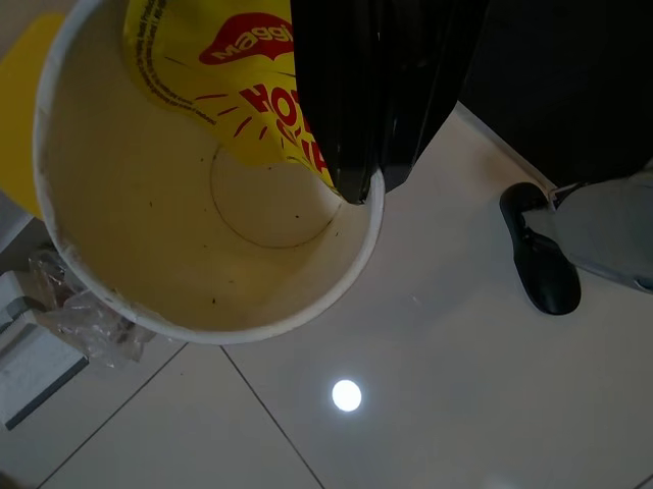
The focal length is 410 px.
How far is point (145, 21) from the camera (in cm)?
9.1
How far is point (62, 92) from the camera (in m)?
0.090
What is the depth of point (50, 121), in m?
0.091
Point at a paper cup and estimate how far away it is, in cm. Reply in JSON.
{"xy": [209, 249], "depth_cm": 15.5}
